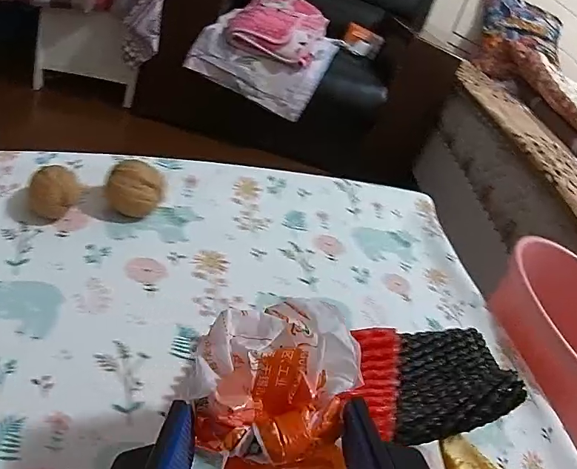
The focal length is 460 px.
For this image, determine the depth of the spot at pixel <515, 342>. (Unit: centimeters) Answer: 31.9
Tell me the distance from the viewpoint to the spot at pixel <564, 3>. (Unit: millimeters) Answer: 1601
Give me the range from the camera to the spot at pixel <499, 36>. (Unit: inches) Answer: 61.9
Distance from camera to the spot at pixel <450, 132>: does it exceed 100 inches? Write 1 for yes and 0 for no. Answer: 0
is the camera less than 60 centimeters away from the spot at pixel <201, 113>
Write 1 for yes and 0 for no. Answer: 0
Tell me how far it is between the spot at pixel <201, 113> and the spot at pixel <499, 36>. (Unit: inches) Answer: 47.2
